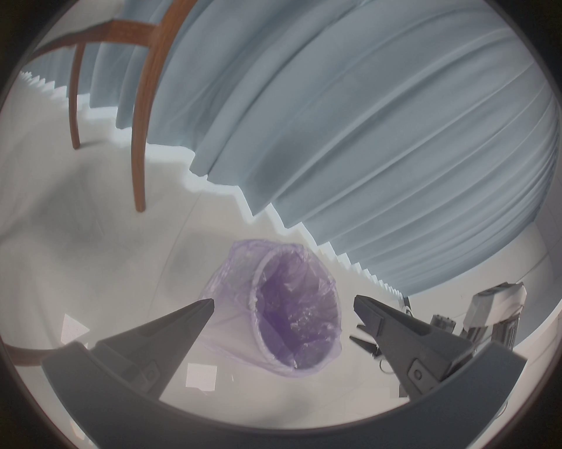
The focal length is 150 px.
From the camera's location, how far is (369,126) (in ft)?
1.25

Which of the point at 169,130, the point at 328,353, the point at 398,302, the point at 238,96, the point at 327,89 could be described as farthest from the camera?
the point at 398,302

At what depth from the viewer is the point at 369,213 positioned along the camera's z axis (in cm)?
57.8

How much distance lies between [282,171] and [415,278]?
72.11 inches

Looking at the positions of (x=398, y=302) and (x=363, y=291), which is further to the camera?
(x=398, y=302)

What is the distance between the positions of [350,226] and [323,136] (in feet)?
1.39

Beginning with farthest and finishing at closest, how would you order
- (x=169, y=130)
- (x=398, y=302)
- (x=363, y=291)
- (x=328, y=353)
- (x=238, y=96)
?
(x=398, y=302)
(x=363, y=291)
(x=169, y=130)
(x=238, y=96)
(x=328, y=353)

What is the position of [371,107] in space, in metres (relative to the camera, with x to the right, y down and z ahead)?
(0.210, -0.272, 0.263)

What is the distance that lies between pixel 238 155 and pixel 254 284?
0.38m

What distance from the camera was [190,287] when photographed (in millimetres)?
330

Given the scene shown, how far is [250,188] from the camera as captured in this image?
55.2cm

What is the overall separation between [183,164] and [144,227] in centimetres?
27.6

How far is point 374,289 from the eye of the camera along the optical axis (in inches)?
44.27

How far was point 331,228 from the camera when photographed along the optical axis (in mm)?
690

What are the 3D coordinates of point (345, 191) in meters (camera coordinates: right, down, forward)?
(0.222, -0.115, 0.489)

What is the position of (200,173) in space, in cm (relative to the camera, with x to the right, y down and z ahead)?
(-26.4, -16.7, 44.6)

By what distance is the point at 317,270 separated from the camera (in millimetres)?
305

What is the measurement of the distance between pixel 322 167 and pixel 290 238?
0.35 metres

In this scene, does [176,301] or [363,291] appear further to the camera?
[363,291]

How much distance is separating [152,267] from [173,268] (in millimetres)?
52

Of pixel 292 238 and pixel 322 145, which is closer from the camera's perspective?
pixel 322 145

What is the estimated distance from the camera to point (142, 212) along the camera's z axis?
315mm

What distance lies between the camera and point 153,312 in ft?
0.80
